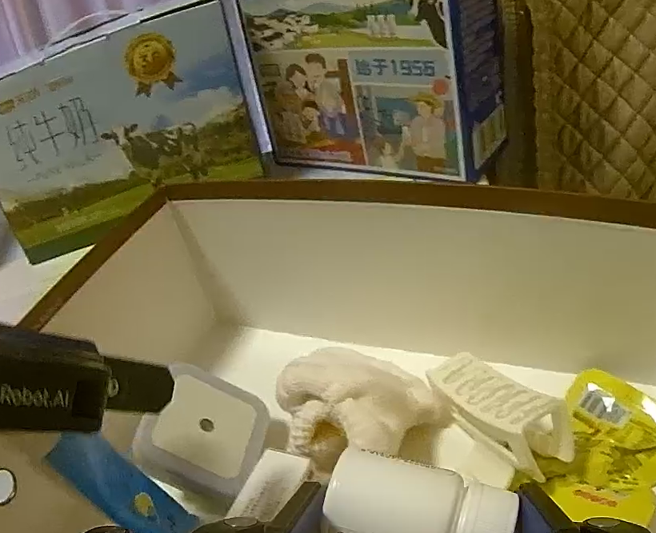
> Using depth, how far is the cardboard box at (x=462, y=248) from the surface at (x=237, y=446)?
Just about 15.5 cm.
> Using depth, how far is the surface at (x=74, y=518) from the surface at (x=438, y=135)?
Just about 40.7 cm.
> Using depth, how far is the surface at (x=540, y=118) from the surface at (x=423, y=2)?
Just about 20.0 cm.
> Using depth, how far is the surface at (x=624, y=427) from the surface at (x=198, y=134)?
Just about 44.1 cm.
